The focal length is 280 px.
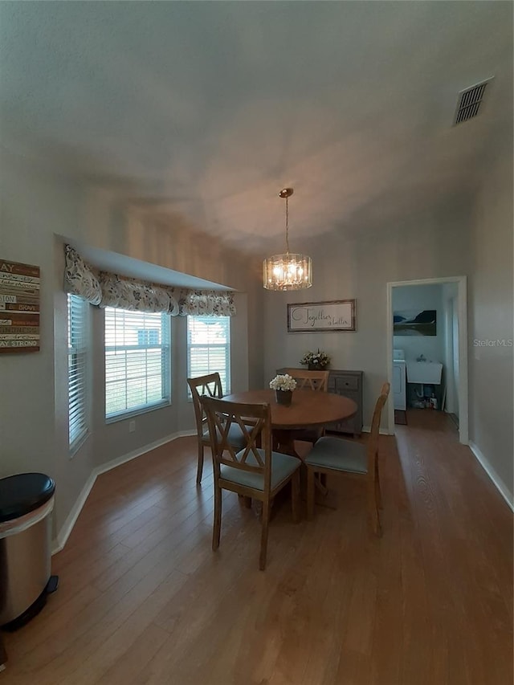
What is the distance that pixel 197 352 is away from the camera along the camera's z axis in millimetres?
4117

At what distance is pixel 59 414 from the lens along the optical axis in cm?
195

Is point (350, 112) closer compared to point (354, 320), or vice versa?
point (350, 112)

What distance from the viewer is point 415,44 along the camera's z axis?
1381 millimetres

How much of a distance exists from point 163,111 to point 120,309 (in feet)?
7.17

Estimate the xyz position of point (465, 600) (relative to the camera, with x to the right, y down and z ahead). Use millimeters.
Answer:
(1060, 1311, 1443)

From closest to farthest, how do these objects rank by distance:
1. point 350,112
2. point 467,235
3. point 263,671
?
point 263,671, point 350,112, point 467,235

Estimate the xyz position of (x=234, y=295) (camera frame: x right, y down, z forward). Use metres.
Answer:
(-0.34, -0.71, 4.25)

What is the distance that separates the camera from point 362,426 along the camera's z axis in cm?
400

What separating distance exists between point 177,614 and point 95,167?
2653mm

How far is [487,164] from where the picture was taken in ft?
8.35

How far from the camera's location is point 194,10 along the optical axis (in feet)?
3.67

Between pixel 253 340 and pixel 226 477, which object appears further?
pixel 253 340

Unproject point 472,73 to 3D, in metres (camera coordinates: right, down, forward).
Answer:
(1.21, -1.51, 1.60)

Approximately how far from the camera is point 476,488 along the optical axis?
2.50m

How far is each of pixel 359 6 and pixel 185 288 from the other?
3115 millimetres

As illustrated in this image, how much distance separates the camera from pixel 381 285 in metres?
3.98

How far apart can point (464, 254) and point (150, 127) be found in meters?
3.72

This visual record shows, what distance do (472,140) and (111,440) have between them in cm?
428

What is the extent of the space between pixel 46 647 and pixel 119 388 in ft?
7.47

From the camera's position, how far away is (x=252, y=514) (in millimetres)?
2176

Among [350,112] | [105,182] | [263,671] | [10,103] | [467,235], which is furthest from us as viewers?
[467,235]

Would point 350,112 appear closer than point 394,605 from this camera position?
No
